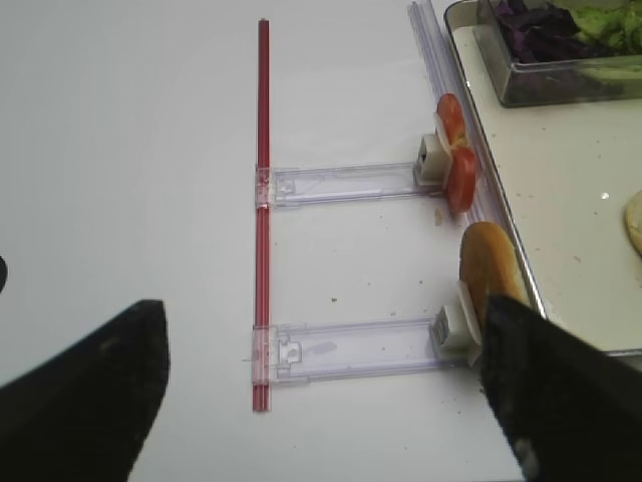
[INFO] tool tip to the red tomato slice at (459, 188) along axis (m): 0.23
[INFO] gripper lateral delta to the red tomato slice at (459, 188) (m; count left as positive): -0.10
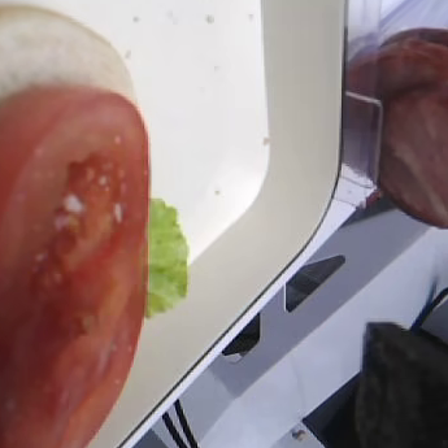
[INFO] gripper lateral delta to the red tomato slice at (43, 260) (m; positive means left): 0.02
